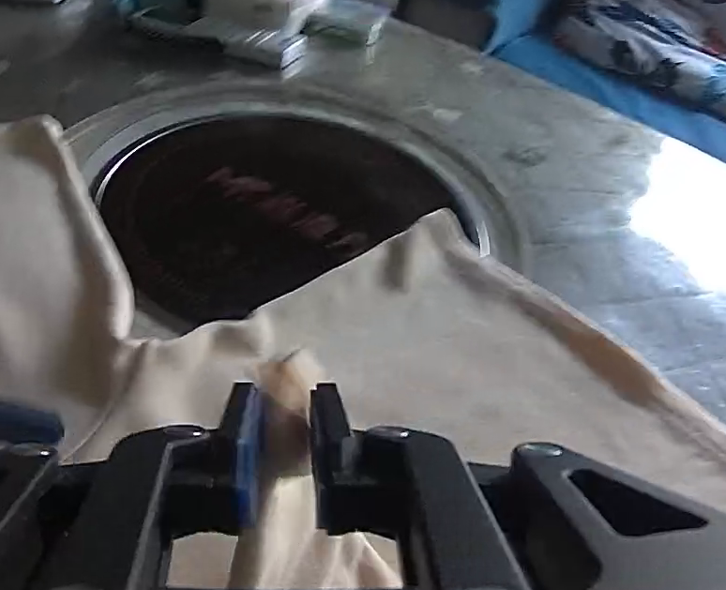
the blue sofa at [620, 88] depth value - 1479mm.
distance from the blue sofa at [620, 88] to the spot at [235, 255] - 1367mm.
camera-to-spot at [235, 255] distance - 372mm.
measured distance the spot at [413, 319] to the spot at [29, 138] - 265mm.
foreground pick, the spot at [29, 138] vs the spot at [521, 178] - The spot at [29, 138].
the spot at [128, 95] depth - 471mm.
